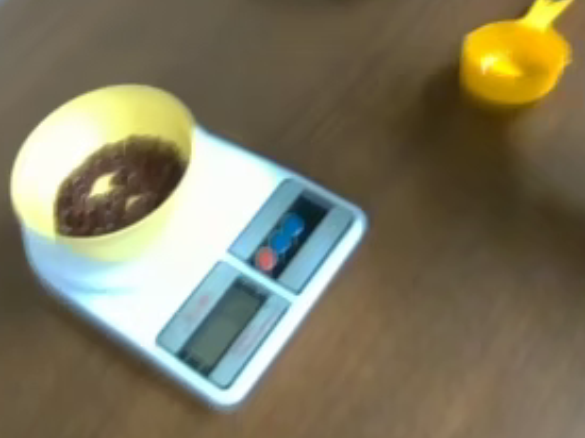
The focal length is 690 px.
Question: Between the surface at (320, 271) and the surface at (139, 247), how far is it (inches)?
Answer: 4.4 inches

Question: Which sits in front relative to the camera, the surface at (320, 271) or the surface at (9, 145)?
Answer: the surface at (320, 271)

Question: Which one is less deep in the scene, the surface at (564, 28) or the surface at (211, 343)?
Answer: the surface at (211, 343)

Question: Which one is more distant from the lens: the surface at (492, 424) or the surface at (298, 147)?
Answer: the surface at (298, 147)

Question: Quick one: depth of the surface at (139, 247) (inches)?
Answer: 15.8 inches

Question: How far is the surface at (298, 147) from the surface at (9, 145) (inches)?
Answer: 9.7 inches

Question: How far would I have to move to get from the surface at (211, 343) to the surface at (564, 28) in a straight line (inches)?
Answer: 13.9 inches

